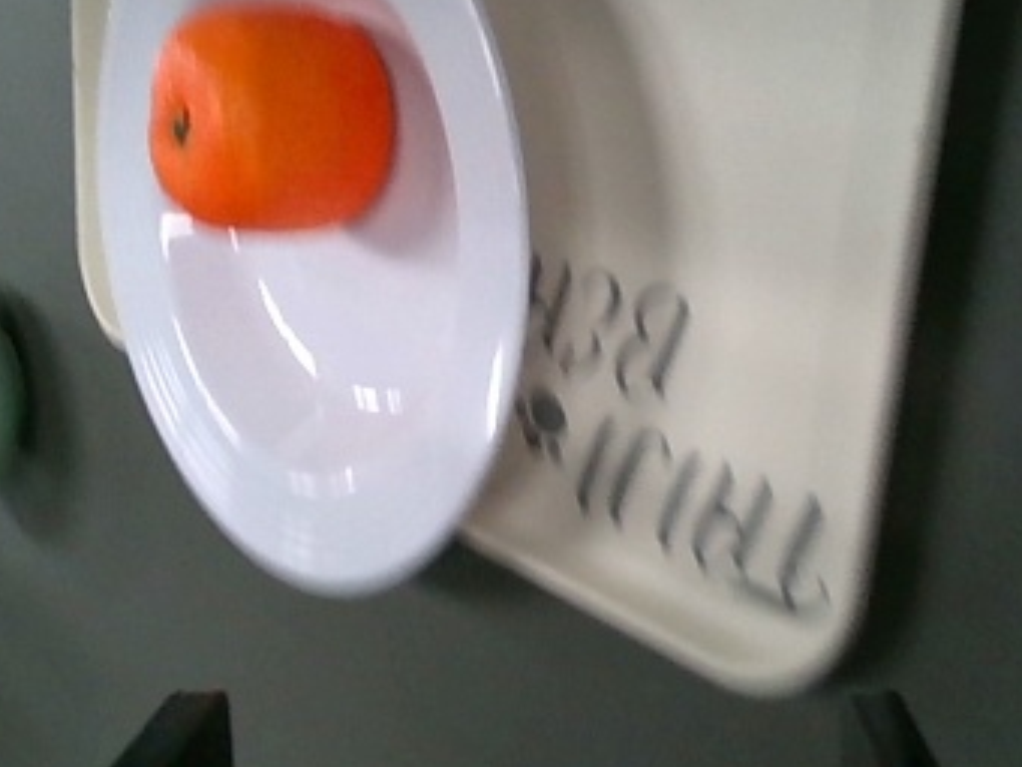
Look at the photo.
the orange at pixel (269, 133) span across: 6.6 cm
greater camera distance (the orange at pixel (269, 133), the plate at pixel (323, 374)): the plate
